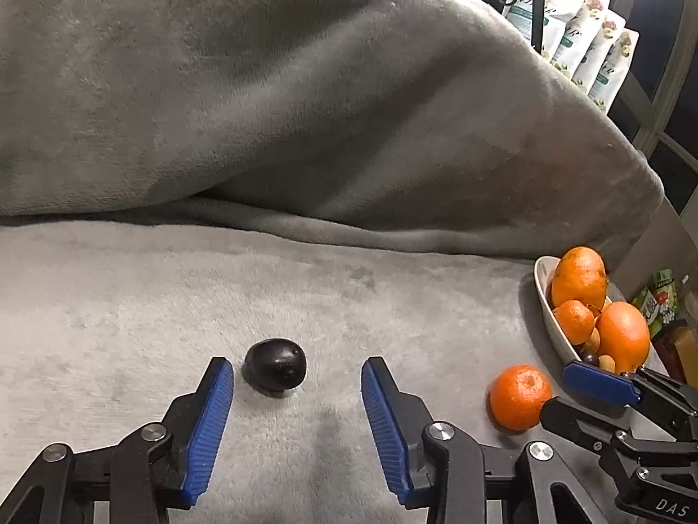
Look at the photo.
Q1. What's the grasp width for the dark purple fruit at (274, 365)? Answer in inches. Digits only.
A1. 1.1

